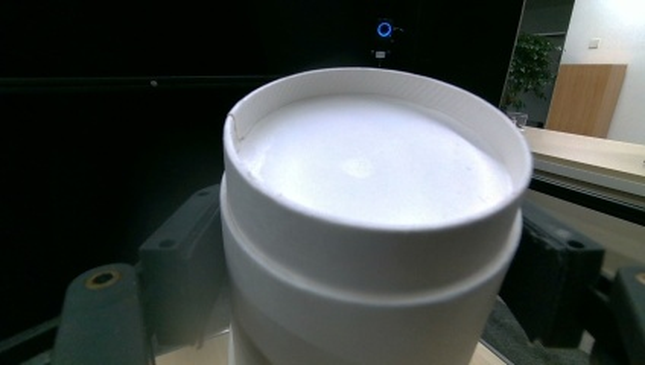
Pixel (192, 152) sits 1.152 metres from the camera.
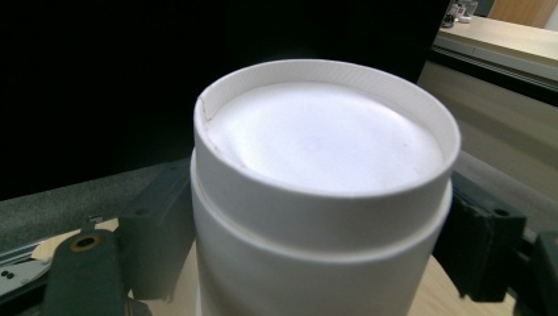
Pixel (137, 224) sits 0.066 metres from the camera.
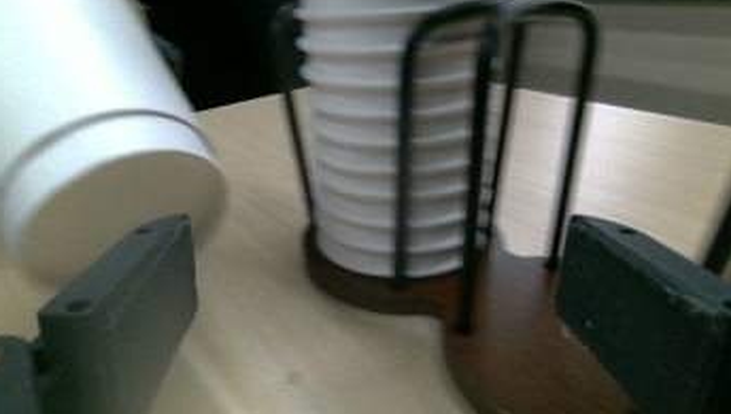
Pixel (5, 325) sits 0.213 metres from the camera.
